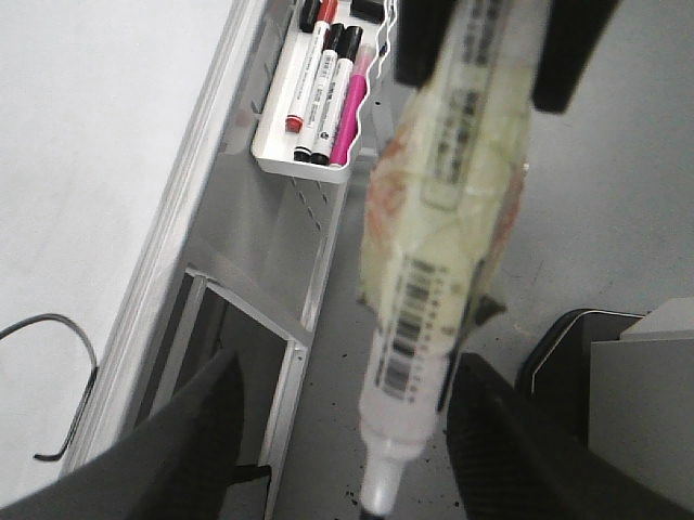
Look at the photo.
does the marker at 445,237 fall within 6 cm of gripper tips
Answer: yes
